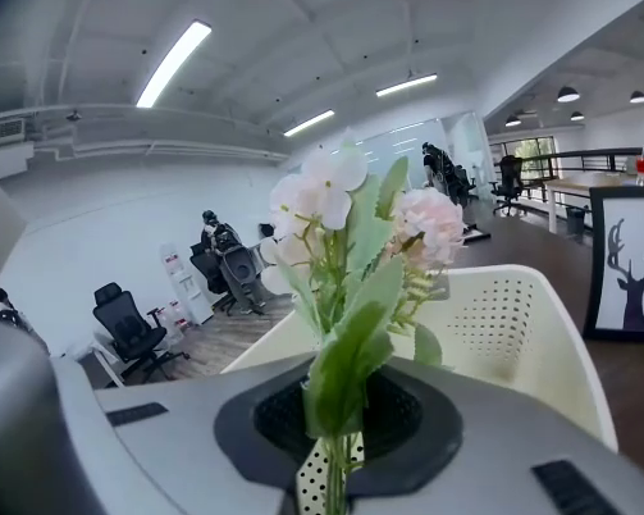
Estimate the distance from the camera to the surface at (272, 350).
~0.192 m

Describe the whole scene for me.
A gripper is holding a sprig of pale pink flowers with green leaves, with a perforated cream basket just behind it. Beyond that is a white-walled room with black wheeled chairs, dark machines or figures on stands, and long lights on the ceiling. On the right there is a framed picture of an antlered animal, and further back a table and a bright window.

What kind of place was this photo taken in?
It was taken indoors, in an open office or lab-like room with white walls.

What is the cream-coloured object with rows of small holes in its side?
It is a plastic basket.

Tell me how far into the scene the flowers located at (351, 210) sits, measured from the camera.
~0.095 m

